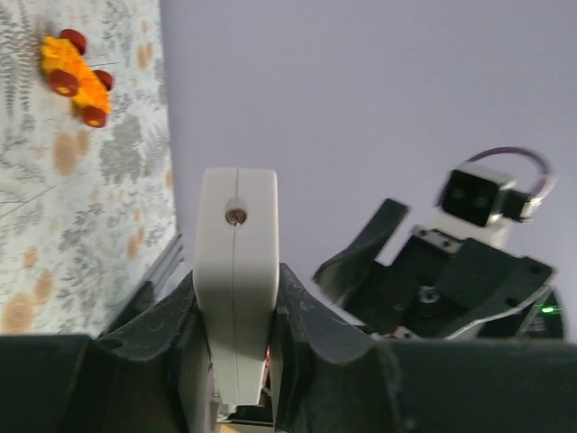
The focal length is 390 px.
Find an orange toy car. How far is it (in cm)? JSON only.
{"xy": [79, 83], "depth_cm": 38.2}
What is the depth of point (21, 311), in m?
0.351
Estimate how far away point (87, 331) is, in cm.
47.1
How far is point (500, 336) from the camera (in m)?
0.255
